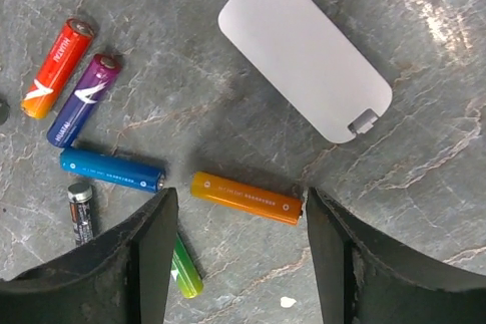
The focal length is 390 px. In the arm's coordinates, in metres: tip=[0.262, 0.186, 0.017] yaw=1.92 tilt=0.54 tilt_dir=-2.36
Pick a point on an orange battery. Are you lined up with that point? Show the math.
Orange battery: pixel (252, 200)
Spot straight below the gripper: (242, 195)
Offset right in the image ≈ 0.003 m
Offset up in the image ≈ -0.002 m
Image right, in the arm's axes = (cos(yaw), sin(yaw)) = (cos(1.92), sin(1.92)) = (-0.342, 0.940)
Image up, in the arm's axes = (-sin(yaw), cos(yaw)) = (-0.940, -0.342)
Move = offset right * image right + offset up * image up = 0.003 * (-0.342, 0.940) + (-0.002) * (-0.940, -0.342) = (0.001, 0.004) m
Target = tip + move = (0.262, 0.186) + (0.001, 0.004) = (0.263, 0.190) m
Length of the move = sqrt(0.001^2 + 0.004^2) = 0.004 m
Lined up (within 0.02 m)? 0.004 < 0.02, so yes
